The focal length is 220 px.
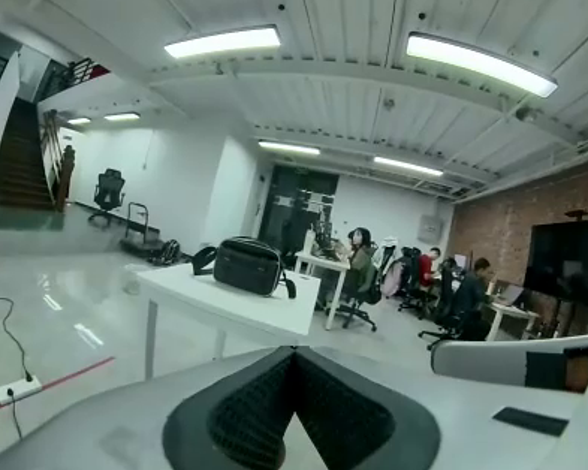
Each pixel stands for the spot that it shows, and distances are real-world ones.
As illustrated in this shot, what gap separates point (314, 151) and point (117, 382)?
12.816 feet

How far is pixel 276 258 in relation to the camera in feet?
2.567

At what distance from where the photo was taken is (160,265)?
2.996 meters

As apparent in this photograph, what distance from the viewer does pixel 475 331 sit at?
208.3 cm

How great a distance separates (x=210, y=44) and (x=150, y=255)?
2.882m

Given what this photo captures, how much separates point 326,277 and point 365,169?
2959 mm

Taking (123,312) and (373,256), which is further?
(373,256)

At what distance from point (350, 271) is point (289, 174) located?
3.084m

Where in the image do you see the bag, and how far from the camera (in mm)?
(247, 265), 771 mm

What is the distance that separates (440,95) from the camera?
1764 mm

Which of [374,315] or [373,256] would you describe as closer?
[373,256]

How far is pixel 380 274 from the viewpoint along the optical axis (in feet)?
8.043

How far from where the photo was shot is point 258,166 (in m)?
4.843

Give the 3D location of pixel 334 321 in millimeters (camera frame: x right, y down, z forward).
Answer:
(505, 1069, 2662)

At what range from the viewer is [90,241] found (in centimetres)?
272.7

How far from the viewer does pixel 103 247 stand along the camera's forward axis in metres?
2.772

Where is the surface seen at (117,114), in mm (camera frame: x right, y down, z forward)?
(-3626, -2516, 3582)

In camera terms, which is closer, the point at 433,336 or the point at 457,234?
the point at 433,336
